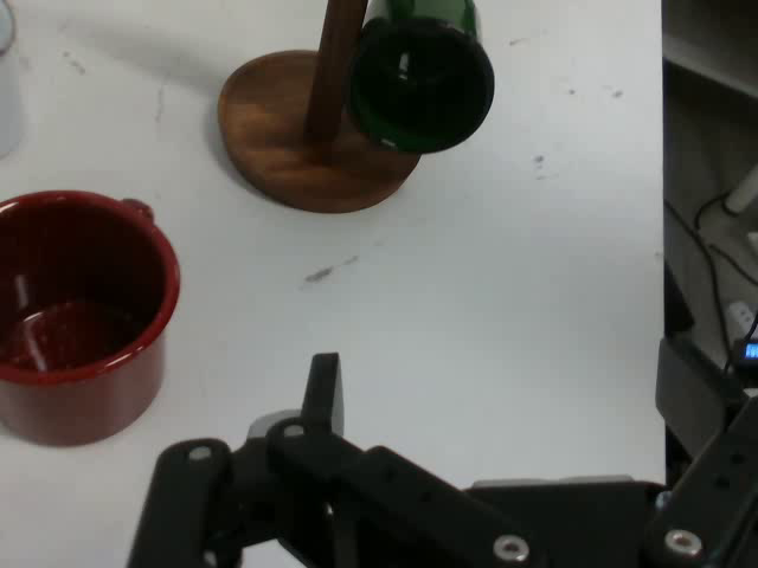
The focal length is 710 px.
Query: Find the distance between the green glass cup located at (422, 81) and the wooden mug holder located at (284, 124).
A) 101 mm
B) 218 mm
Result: A) 101 mm
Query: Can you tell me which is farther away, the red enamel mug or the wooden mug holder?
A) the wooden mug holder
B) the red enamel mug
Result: A) the wooden mug holder
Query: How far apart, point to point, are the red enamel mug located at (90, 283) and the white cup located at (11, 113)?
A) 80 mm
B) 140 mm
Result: B) 140 mm
